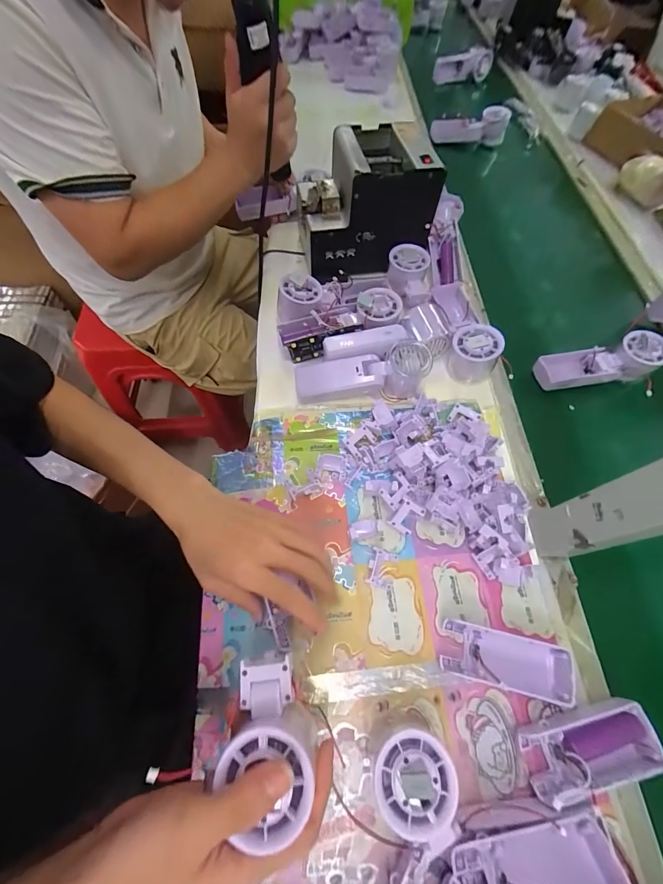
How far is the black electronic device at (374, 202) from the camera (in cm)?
51.9
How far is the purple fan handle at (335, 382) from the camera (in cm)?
43.2
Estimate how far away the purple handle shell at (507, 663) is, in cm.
30.4
